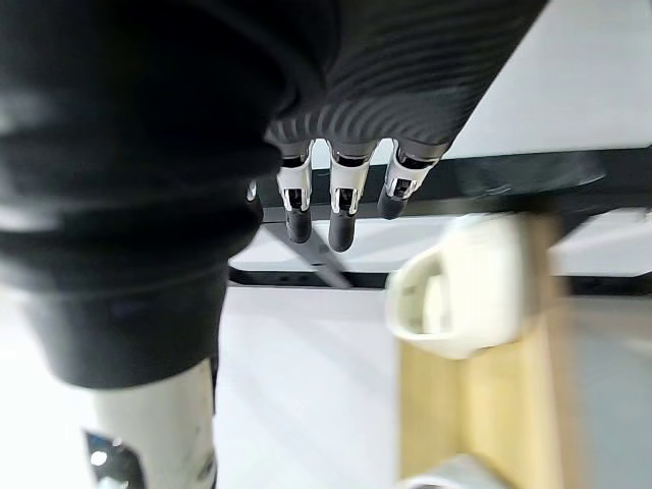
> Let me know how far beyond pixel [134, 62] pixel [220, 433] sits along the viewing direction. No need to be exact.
Roughly 47 cm.
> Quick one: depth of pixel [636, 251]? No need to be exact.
Roughly 28 cm.
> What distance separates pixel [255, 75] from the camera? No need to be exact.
Roughly 5 cm.
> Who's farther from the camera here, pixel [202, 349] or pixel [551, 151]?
Pixel [551, 151].
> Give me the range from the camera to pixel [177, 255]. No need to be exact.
Roughly 5 cm.
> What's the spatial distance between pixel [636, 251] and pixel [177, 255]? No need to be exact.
Roughly 40 cm.
